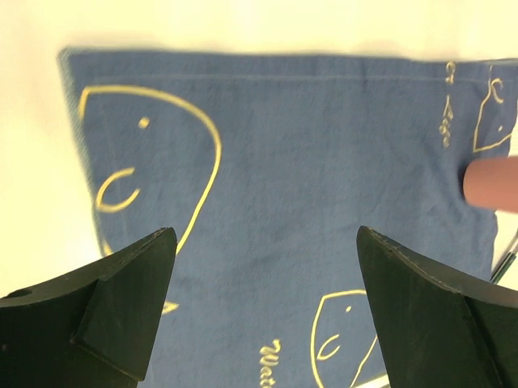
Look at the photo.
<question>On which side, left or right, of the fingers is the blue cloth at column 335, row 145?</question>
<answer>Right</answer>
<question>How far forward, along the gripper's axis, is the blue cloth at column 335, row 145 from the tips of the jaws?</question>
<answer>16.8 centimeters</answer>
